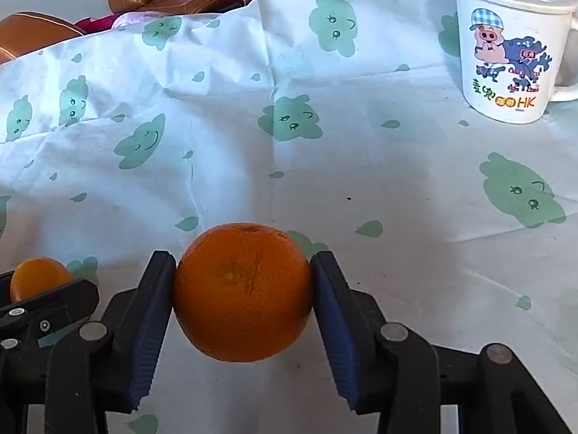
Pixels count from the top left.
- Picture this frame reflected across its horizontal center line. On which side of the cartoon mug near (517, 18), right or left, does the larger orange near (243, 278) land?
= left
- To drag the smaller orange near (41, 273) toward the middle of the image, which side of it do you hold, left or right?
= right
- Would the claim 'the cartoon mug near (517, 18) sits to the left of the larger orange near (243, 278) from the camera's view' be accurate?
= no
- If a sonar at the camera pinged, whose echo would come back last, the cartoon mug near (517, 18) or the larger orange near (243, 278)?
= the cartoon mug
